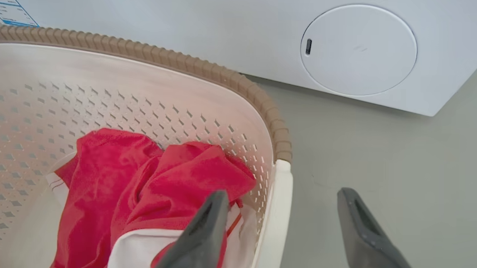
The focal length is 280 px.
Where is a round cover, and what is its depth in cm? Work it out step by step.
Location: (359, 50)
Endpoints: (301, 50), (417, 50)
Span in the image = 417 - 301 = 116 px
Real span ≈ 9.8 cm
Distance = focal length * real span / span in the image = 280 * 9.8 / 116 = 23.7 cm
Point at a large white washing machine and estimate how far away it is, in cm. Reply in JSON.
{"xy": [256, 5], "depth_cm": 22.7}
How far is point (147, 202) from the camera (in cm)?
17.3
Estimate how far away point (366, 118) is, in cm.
34.0
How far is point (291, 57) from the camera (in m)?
0.272
